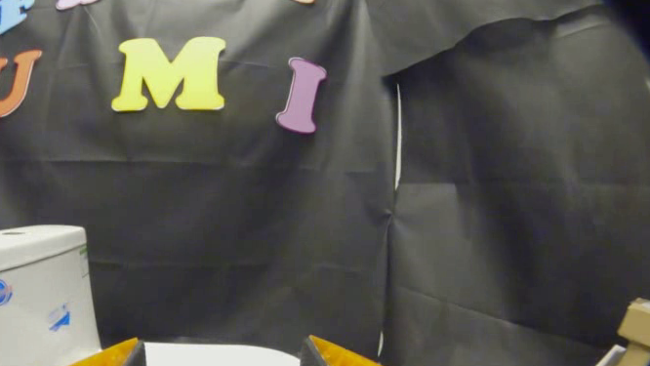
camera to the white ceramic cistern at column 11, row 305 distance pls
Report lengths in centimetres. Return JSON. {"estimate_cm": 23.0}
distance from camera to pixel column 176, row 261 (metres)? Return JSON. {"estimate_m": 0.975}
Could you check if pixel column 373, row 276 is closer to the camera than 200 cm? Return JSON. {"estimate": true}
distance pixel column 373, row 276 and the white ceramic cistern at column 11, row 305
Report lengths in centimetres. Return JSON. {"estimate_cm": 110.6}
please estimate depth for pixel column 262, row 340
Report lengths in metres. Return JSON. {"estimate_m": 1.086}
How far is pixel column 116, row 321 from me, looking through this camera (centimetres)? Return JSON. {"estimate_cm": 88.6}
